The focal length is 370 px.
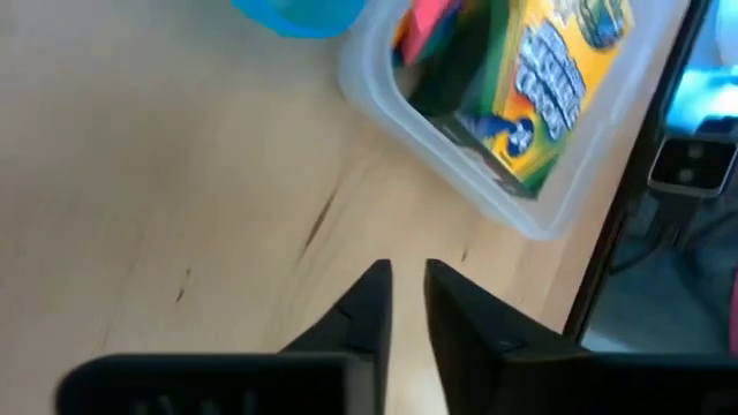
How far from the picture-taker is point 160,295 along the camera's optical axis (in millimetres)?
117

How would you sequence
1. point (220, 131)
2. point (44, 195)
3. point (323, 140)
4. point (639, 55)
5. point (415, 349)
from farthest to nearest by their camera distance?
1. point (639, 55)
2. point (415, 349)
3. point (323, 140)
4. point (220, 131)
5. point (44, 195)

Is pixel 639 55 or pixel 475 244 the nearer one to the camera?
pixel 475 244

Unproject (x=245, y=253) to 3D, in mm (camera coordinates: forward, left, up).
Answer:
(129, 44, -14)

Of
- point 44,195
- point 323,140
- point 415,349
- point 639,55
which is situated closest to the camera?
point 44,195

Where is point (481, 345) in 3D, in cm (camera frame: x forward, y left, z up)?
(6.1, -1.8, -2.2)

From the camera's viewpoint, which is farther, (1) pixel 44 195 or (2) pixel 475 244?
(2) pixel 475 244

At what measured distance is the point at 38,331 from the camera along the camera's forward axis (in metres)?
0.102

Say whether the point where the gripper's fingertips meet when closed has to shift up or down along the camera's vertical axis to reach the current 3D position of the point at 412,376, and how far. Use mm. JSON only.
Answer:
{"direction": "down", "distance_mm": 66}

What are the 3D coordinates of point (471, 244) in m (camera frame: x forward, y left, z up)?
(0.196, -0.052, -0.018)

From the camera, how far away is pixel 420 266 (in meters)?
0.179

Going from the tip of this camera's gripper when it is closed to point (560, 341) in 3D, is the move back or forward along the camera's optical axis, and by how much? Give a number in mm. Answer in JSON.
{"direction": "back", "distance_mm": 50}

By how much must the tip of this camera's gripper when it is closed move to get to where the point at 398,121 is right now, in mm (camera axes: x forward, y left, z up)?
(25, 1, 51)

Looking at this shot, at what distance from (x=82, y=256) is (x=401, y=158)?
0.114 metres

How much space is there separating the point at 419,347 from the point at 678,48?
30.3cm

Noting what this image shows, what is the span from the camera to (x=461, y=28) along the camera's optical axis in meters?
0.141

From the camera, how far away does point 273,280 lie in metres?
0.137

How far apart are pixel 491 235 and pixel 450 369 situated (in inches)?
5.44

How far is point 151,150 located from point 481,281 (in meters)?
0.169

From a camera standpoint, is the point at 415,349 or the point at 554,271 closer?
the point at 415,349

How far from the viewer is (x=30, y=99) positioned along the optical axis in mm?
90

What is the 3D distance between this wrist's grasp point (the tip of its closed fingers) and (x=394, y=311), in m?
0.070

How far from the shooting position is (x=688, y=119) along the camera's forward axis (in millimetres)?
277

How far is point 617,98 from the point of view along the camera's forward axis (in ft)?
0.771

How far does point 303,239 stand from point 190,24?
0.254 feet

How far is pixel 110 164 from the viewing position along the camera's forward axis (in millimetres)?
103

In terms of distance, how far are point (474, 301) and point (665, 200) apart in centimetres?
27.1
